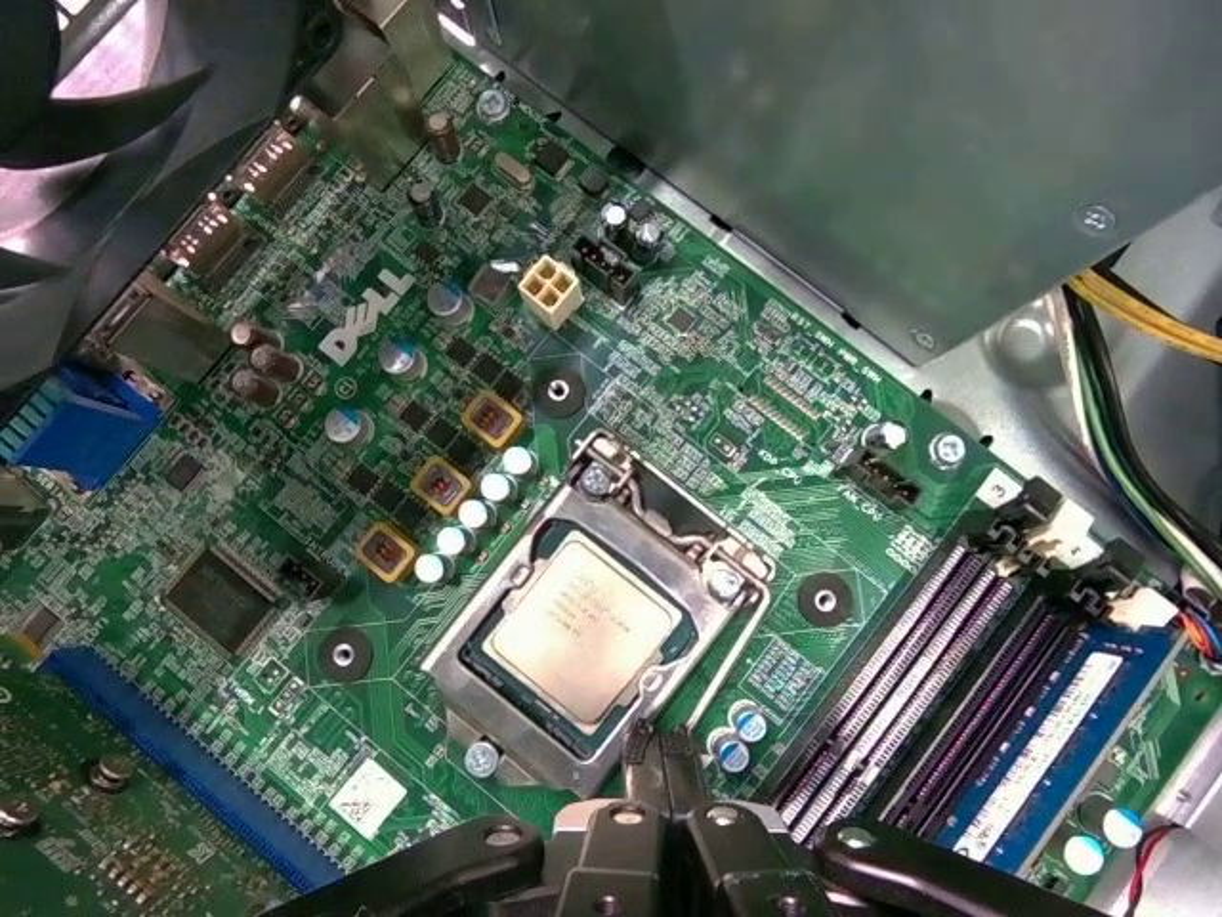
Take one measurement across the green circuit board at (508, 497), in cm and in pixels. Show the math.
Actual size ≈ 15.9 cm
Edge pixels: (279, 808), (703, 235)
Size in the image = sqrt((703 - 279)^2 + (808 - 235)^2) = 713 px
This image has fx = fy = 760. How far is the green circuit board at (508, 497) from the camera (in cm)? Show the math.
Distance = focal length * actual size / size in the image = 760 * 15.9 / 713 = 16.9 cm
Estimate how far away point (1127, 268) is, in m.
0.184
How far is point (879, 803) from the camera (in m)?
0.159
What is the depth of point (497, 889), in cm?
9.4
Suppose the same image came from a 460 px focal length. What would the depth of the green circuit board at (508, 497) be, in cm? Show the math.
Distance = focal length * actual size / size in the image = 460 * 15.9 / 713 = 10.3 cm
